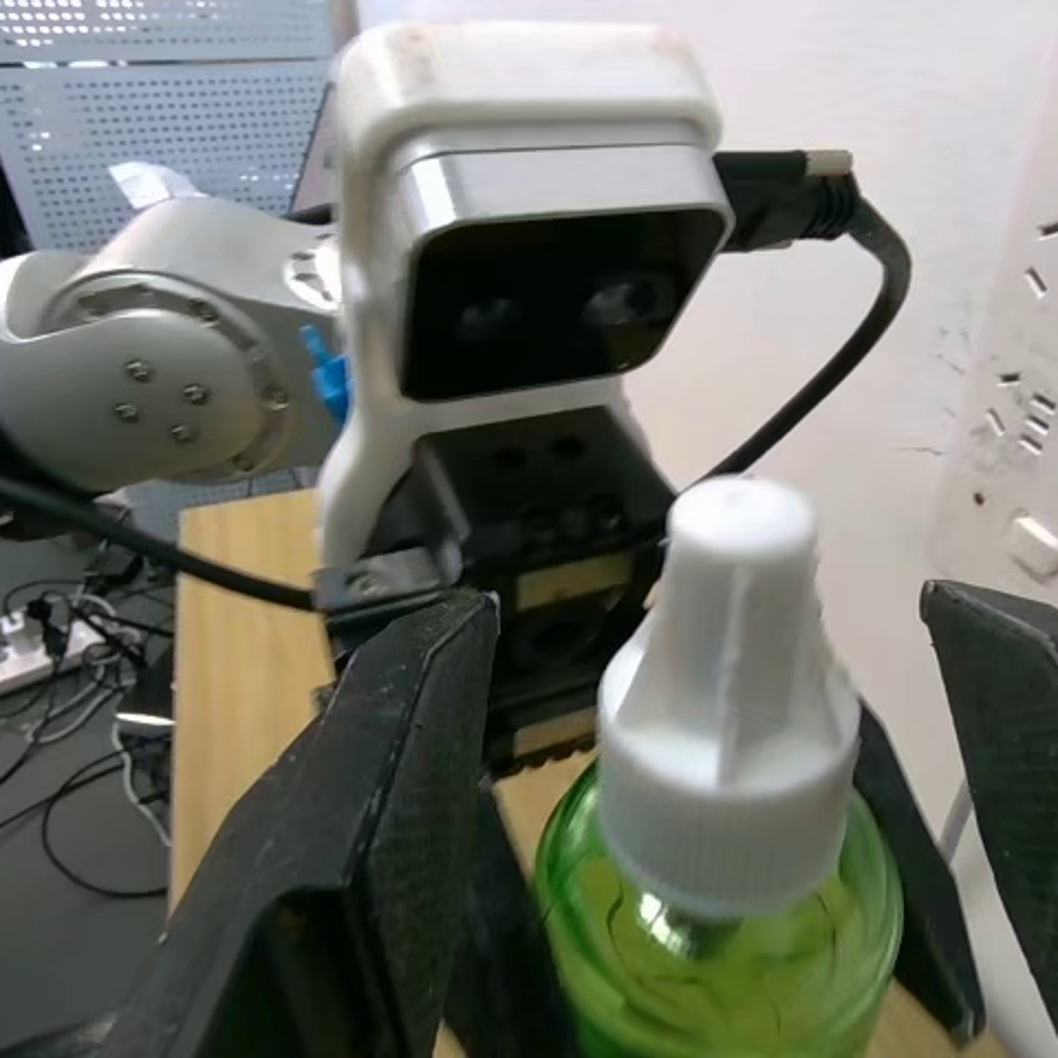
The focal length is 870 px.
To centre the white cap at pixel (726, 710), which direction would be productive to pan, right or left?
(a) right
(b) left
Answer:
(a)
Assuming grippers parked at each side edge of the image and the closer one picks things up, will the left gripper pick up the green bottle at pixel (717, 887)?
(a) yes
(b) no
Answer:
(b)
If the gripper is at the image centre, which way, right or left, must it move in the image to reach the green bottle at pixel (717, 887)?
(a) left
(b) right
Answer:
(b)
